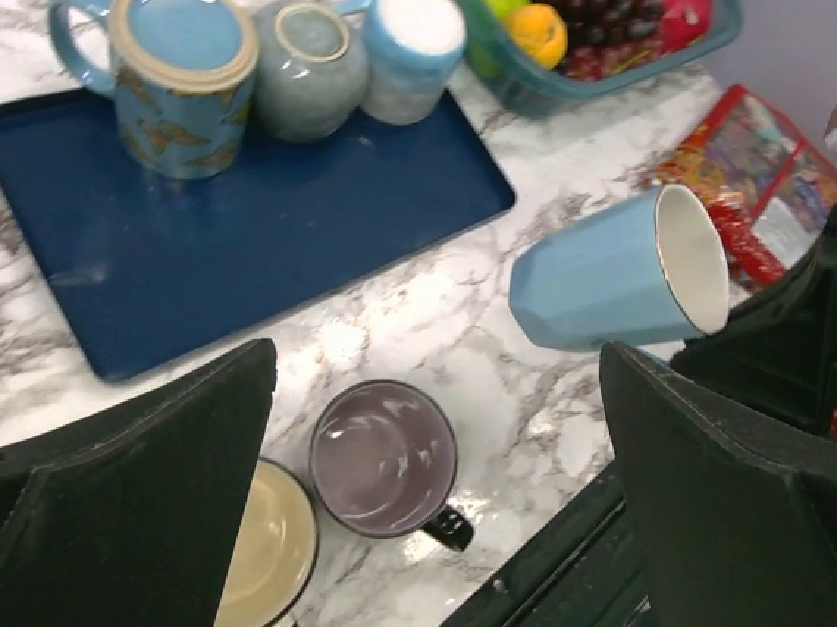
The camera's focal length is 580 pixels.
If the picture were flipped upside down, would the handle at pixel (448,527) be above the blue mug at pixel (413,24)? Answer: yes
Suppose the picture is rotated 270 degrees counterclockwise. Is the blue tray at pixel (157,266) then in the top or bottom half? Answer: top
